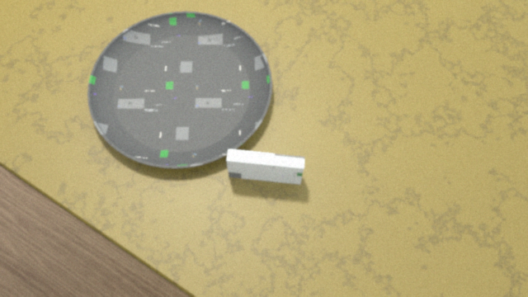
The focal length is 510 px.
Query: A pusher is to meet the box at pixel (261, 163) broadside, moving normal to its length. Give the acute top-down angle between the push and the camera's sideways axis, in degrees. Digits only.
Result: 86
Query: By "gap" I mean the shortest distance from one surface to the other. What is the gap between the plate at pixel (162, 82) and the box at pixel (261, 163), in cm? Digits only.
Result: 0.8
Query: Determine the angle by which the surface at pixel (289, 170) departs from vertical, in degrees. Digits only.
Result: 2
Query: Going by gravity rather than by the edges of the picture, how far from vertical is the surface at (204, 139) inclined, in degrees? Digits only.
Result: 90
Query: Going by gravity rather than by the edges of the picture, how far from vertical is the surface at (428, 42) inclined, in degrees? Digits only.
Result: 90
